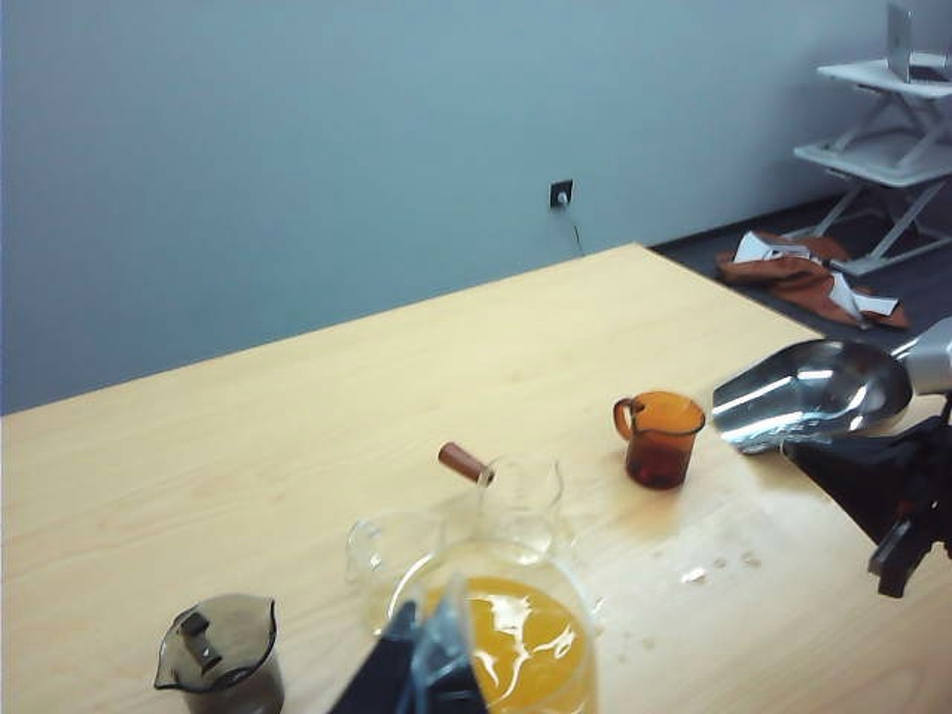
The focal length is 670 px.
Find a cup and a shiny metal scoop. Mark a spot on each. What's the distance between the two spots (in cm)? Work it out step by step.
Cup: pixel (659, 423), depth ≈ 52.7 cm
Shiny metal scoop: pixel (821, 387), depth ≈ 63.2 cm
Offset across the image ≈ 17.8 cm
Depth offset = 63.2 − 52.7 = 10.5 cm
Total distance = √(offset across the image² + depth offset²) = √(17.8² + 10.5²) = 20.7 cm
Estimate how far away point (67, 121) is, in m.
1.418
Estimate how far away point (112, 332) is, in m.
1.698
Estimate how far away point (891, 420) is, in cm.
58.0
